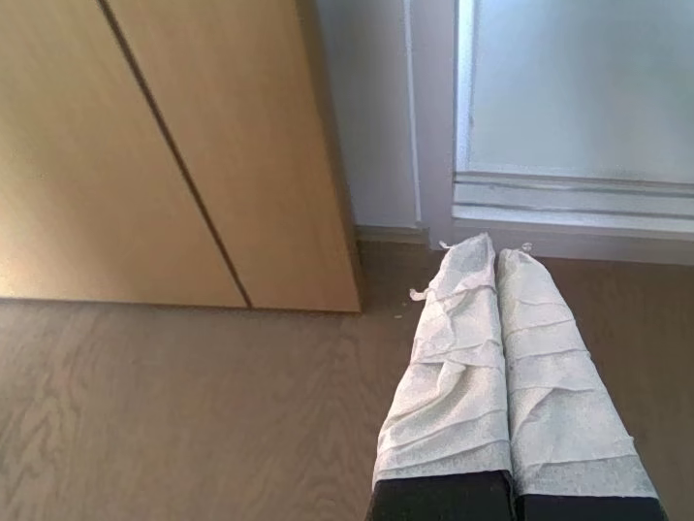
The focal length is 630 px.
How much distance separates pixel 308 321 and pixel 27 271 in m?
0.38

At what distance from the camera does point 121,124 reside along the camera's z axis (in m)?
0.66

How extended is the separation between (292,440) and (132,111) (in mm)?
436

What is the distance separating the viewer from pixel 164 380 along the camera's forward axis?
2.940 feet

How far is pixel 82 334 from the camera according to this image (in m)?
0.96

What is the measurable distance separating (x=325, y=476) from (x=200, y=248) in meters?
0.33

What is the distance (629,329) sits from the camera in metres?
0.85

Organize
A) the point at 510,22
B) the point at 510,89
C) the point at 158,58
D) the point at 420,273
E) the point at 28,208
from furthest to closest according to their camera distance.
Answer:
the point at 510,22, the point at 510,89, the point at 420,273, the point at 28,208, the point at 158,58

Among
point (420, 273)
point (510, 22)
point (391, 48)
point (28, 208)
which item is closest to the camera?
point (391, 48)

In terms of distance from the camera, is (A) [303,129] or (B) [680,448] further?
(B) [680,448]

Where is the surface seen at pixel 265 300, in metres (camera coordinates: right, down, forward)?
(-0.112, 0.057, 0.911)

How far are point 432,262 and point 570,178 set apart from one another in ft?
0.81

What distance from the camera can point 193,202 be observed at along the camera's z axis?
0.75 meters

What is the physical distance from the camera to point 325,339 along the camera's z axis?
905 millimetres

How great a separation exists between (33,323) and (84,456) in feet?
0.78

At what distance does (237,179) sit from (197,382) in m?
0.33

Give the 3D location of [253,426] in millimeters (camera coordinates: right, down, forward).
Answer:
(-119, 217, 840)

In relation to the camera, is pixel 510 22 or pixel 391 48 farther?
pixel 510 22

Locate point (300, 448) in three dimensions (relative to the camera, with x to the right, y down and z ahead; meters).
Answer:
(-0.057, 0.241, 0.813)

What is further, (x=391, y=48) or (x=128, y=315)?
(x=128, y=315)

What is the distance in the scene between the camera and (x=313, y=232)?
2.526 ft

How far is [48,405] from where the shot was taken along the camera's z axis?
0.90m

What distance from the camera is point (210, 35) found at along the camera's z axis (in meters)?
0.56
